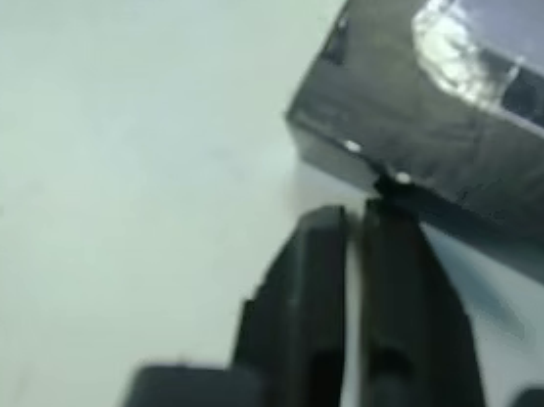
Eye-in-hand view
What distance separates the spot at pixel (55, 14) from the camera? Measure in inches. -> 5.5
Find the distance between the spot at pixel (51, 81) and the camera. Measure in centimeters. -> 13.7
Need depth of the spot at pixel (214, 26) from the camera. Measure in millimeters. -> 133
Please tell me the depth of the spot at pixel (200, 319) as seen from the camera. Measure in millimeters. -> 121
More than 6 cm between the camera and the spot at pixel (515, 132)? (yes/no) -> yes
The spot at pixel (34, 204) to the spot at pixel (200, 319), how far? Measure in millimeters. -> 44
